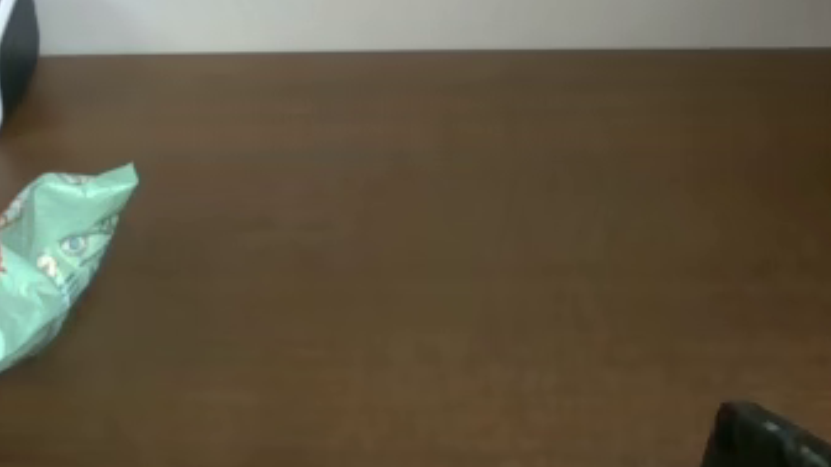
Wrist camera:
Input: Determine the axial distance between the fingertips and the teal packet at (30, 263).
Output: Approximately 206 mm.
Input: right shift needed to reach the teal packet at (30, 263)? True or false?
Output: False
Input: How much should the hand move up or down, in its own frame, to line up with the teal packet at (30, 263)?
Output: Down by 109 mm.
